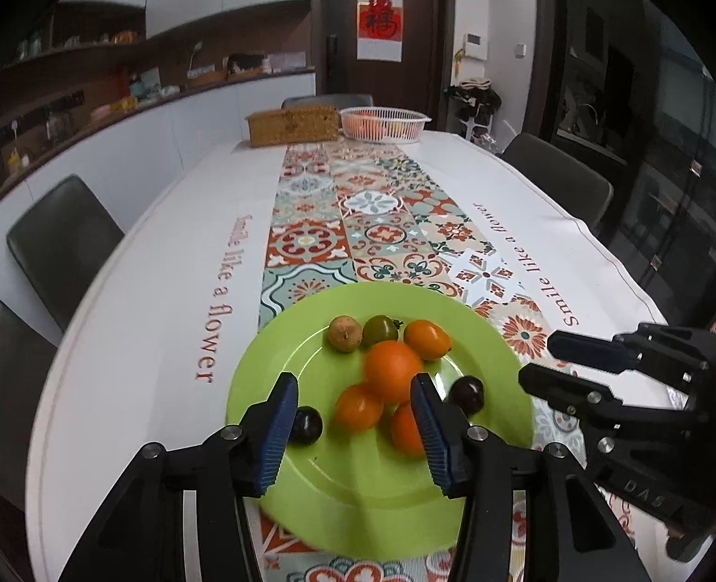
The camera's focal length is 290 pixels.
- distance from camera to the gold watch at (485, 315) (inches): Not in view
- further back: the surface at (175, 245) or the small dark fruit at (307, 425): surface at (175, 245)
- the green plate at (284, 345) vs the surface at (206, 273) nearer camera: green plate at (284, 345)
